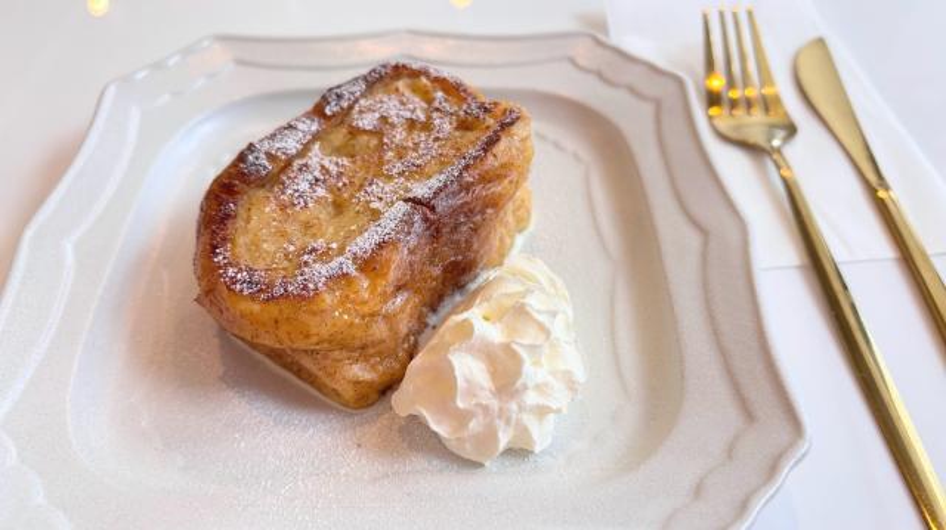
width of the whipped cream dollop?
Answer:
Something like 2.1 inches.
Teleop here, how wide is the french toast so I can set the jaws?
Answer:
Looks like 2.6 inches.
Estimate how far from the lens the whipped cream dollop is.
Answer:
Looks like 13.1 inches.
